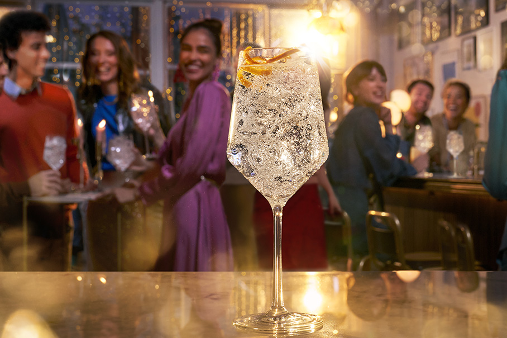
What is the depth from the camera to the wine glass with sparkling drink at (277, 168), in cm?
47.9
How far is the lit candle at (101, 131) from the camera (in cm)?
234.6
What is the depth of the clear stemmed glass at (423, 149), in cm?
372.7
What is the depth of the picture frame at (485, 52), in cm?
454.7
